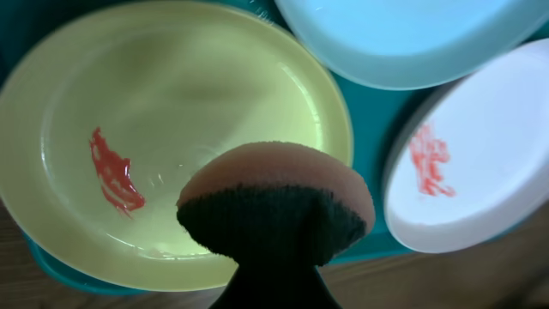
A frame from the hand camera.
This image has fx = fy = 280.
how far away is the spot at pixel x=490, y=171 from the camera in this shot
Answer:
24.9 cm
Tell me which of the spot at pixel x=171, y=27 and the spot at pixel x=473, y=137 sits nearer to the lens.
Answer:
the spot at pixel x=171, y=27
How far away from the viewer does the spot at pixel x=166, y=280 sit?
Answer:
19.7 cm
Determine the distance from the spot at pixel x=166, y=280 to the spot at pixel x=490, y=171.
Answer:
28.6 cm
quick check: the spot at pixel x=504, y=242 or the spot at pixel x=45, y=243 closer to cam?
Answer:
the spot at pixel x=45, y=243
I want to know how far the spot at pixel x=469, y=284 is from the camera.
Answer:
36.3 cm
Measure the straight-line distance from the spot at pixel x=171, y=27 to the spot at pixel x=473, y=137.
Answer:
23.1 cm
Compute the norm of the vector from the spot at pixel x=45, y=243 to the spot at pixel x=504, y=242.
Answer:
44.2 cm
